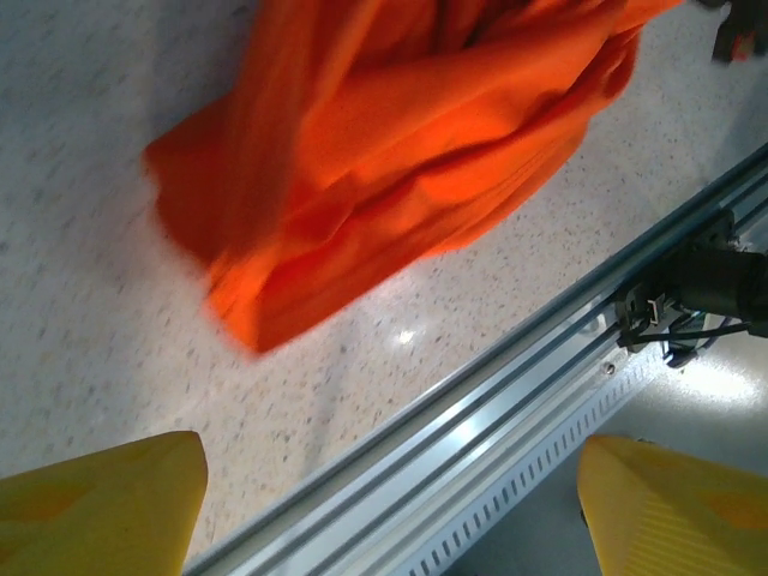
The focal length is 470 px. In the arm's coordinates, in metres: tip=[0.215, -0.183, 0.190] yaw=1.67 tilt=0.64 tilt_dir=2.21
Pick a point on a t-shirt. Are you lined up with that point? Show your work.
T-shirt: pixel (396, 156)
Where the gripper would land if it went straight down: (208, 306)
Error right in the picture: about 0.100 m
Error up in the picture: about 0.079 m
Picture right, in the arm's axes = (cos(yaw), sin(yaw)) = (cos(1.67), sin(1.67)) = (-0.099, 0.995)
Picture up, in the arm's axes = (-sin(yaw), cos(yaw)) = (-0.995, -0.099)
Move = error right * picture right + error up * picture up = 0.100 * (-0.099, 0.995) + 0.079 * (-0.995, -0.099) = (-0.089, 0.092) m
New position = tip + move = (0.215, -0.183) + (-0.089, 0.092) = (0.126, -0.091) m
Length of the move = sqrt((-0.089)^2 + 0.092^2) = 0.128 m
Lined up (within 0.02 m)? 0.128 >= 0.02, so no
